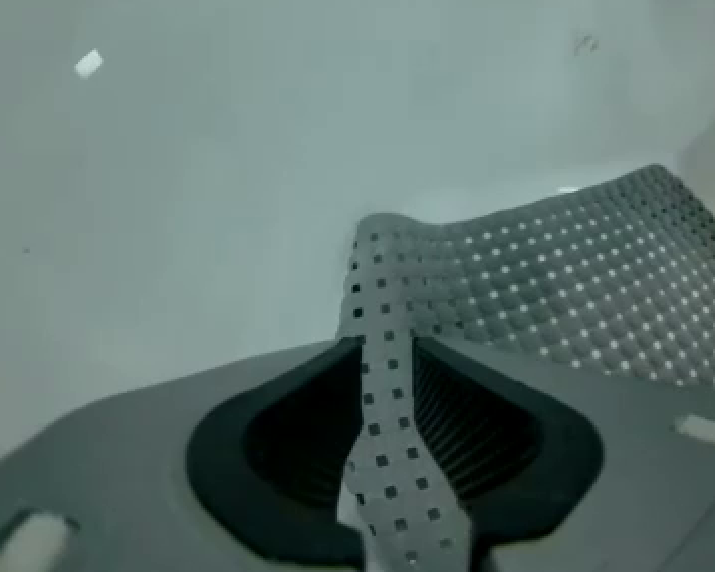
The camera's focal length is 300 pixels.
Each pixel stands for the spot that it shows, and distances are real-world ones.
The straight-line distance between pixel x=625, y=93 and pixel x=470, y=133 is 26.0 cm.
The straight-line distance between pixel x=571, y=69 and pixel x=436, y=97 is 18.7 cm.
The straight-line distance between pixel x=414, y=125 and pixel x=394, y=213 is 10.9 cm.
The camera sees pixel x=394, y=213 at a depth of 35.5 cm.
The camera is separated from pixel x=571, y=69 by 25.2 cm.
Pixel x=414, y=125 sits 29.1 cm from the camera.
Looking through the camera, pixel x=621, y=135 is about 31.2 cm away.
